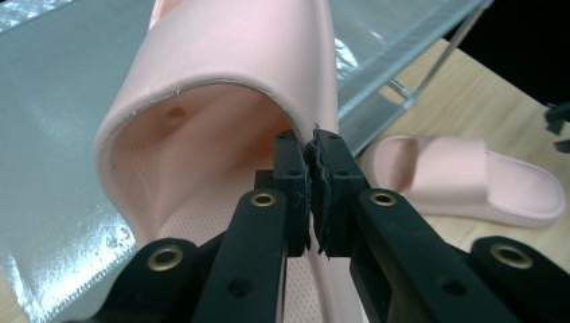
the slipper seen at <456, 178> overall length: 25.8 centimeters
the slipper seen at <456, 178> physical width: 9.6 centimeters
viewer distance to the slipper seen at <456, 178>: 32.6 centimeters
